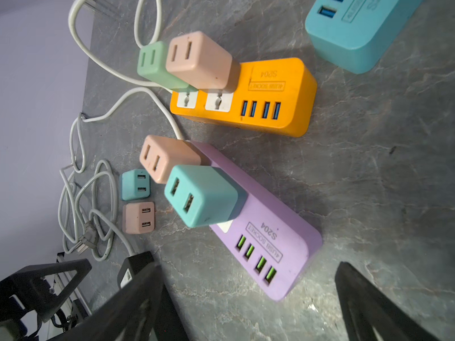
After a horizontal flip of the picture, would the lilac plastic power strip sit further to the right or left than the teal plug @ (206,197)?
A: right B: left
B
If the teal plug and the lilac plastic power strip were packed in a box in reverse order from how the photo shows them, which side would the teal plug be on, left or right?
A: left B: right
B
